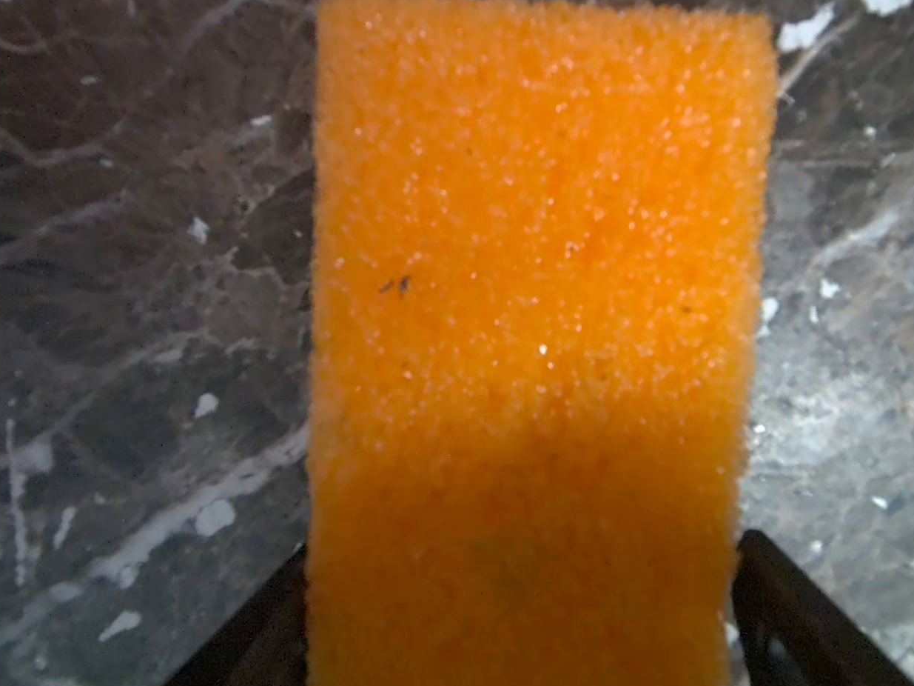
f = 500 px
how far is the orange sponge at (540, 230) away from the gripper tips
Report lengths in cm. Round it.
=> 6
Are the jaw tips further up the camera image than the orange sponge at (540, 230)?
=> no
